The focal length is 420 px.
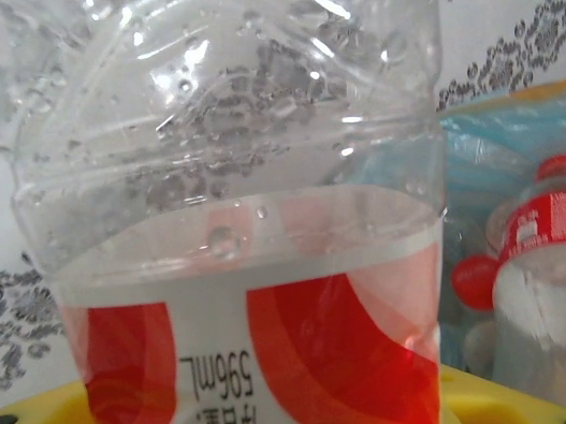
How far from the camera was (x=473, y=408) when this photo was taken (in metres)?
0.070

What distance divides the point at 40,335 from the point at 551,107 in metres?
0.372

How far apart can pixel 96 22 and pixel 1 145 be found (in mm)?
92

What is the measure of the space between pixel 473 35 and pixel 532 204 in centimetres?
20.4

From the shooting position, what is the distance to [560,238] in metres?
0.187

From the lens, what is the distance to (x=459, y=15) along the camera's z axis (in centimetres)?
34.4

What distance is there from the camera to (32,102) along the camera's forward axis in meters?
0.225

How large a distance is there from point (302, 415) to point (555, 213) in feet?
0.664

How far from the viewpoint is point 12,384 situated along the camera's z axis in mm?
312

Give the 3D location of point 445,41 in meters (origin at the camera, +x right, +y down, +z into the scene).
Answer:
(0.134, -0.141, 0.349)

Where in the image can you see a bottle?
[240,229]

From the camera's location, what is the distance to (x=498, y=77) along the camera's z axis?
1.300 ft

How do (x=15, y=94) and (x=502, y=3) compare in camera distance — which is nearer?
(x=15, y=94)

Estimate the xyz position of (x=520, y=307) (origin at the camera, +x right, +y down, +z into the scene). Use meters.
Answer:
(0.114, 0.046, 0.199)

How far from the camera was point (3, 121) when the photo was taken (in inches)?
9.21

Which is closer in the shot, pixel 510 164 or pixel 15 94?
pixel 15 94

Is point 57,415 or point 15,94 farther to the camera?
point 15,94

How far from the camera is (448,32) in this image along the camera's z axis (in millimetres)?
347
